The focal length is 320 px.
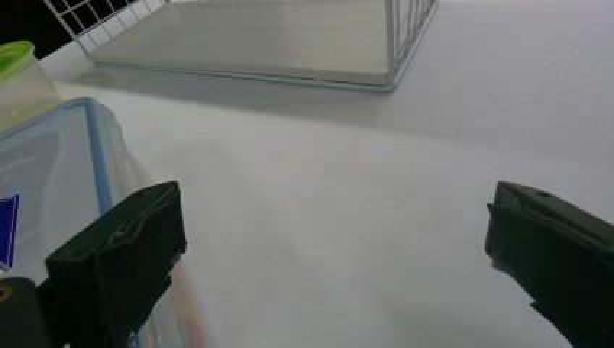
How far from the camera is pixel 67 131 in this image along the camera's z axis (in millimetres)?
163

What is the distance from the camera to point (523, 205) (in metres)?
0.076

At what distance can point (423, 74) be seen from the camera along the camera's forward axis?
0.792ft

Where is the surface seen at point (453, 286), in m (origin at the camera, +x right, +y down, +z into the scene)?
(0.065, 0.050, 0.138)

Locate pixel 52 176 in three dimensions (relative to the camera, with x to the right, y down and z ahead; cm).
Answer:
(-11.3, 0.1, 13.9)

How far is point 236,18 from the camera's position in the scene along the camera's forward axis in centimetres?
36.4

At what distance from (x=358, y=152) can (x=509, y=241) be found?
0.128 metres

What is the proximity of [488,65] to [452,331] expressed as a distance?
0.193 metres

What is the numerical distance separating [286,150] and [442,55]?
0.150 meters

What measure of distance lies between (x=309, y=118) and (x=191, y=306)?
0.482 feet

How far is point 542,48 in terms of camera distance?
0.232m

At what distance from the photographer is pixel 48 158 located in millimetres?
149

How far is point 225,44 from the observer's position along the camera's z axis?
0.322 metres

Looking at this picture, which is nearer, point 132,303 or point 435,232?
point 132,303

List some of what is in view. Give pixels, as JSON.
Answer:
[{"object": "label", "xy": [6, 234]}, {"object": "white wire basket shelf", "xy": [254, 39]}]

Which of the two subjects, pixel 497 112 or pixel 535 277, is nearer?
pixel 535 277

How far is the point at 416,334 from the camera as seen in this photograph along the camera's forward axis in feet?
0.424

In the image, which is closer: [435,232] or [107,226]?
[107,226]
